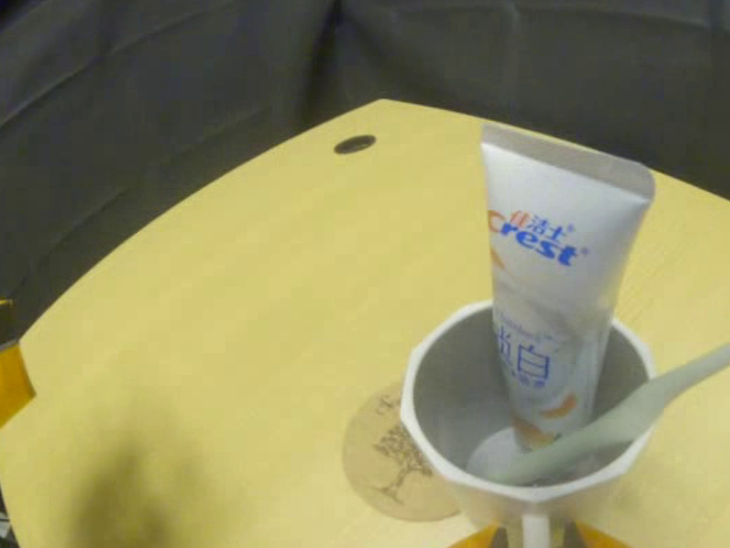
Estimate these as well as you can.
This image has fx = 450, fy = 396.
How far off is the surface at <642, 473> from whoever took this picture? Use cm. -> 17.4
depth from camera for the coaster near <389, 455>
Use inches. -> 9.3
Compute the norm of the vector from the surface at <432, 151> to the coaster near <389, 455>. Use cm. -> 40.0
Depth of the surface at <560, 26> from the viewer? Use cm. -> 46.8
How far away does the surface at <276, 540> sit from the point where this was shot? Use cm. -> 21.7
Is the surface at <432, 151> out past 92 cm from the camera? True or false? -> false
